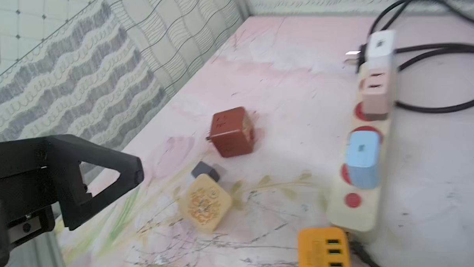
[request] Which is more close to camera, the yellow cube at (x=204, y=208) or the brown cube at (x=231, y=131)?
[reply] the yellow cube
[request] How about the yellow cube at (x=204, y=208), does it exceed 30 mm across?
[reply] yes
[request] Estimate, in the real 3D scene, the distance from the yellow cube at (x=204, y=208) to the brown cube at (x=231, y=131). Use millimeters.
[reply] 125 mm
